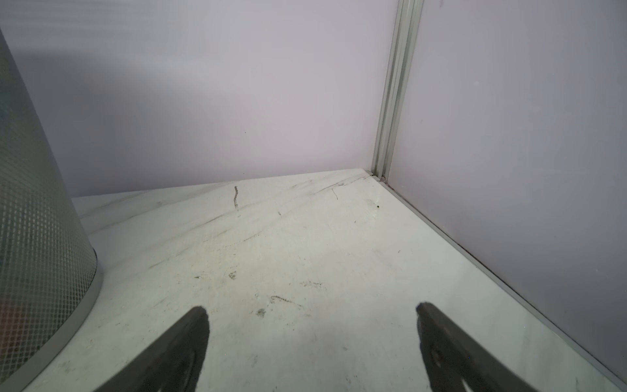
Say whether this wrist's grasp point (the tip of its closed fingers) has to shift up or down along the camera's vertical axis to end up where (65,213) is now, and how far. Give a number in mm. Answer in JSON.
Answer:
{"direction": "up", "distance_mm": 31}

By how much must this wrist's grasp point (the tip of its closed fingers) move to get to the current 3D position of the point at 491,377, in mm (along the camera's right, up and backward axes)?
(48, 5, 38)

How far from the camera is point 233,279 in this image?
0.239 meters

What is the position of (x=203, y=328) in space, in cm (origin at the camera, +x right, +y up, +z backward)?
(-4.5, -5.5, -9.3)

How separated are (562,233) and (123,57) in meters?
0.602

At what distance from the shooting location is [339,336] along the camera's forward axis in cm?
19.3

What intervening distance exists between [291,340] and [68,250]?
0.672ft

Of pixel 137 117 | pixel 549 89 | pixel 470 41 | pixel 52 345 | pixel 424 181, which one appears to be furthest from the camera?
pixel 424 181

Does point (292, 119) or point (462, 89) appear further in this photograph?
point (292, 119)

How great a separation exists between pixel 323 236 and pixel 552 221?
0.264 metres

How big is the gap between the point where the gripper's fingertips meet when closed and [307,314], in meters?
0.130

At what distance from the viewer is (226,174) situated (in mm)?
442

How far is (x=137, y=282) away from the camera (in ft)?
0.753

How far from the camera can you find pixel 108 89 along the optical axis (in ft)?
1.089

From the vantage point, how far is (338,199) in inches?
15.30

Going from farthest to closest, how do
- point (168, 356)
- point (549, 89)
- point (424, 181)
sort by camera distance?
point (424, 181) > point (549, 89) > point (168, 356)

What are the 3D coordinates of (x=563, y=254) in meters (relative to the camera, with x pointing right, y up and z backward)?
(0.281, -0.068, -0.244)

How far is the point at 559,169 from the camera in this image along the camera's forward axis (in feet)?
0.784

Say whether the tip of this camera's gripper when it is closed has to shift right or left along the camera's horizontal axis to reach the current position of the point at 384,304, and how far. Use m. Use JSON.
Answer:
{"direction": "right", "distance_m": 0.076}

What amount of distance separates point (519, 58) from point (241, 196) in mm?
419

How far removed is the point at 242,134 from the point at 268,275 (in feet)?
0.882

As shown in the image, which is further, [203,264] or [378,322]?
[203,264]

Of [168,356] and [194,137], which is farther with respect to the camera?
[194,137]

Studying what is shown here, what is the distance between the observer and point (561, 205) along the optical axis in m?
0.240

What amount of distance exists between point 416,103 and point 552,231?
271mm

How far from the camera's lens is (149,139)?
1.234ft

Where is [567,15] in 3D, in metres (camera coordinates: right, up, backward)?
(0.259, 0.164, -0.221)
